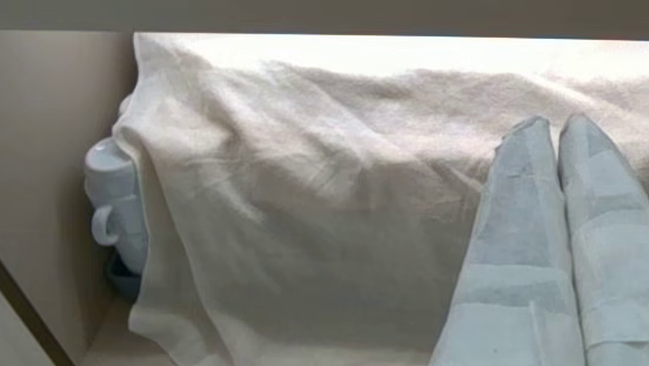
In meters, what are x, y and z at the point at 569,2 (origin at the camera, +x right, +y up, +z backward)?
(0.135, 0.100, -0.408)

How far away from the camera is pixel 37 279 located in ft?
2.48

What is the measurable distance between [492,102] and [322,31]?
28.4 centimetres

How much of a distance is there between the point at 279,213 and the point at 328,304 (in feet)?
0.34

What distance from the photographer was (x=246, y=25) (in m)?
0.47

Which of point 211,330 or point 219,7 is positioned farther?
point 211,330

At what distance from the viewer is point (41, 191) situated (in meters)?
0.75

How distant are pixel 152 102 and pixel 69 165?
0.10m

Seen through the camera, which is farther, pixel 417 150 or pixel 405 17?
pixel 417 150

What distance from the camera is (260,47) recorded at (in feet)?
2.57

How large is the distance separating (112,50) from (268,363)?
35.3 cm

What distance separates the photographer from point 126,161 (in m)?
0.76

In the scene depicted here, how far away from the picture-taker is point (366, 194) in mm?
719

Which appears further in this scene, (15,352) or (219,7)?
(15,352)

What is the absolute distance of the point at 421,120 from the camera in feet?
2.36

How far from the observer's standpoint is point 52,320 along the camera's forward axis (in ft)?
2.56

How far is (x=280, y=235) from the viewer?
29.84 inches

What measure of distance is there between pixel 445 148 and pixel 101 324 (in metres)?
0.40

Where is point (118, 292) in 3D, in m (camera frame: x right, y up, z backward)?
(-0.207, -0.114, -0.861)

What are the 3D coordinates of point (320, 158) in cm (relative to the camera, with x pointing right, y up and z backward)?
(0.0, 2.3, -73.1)
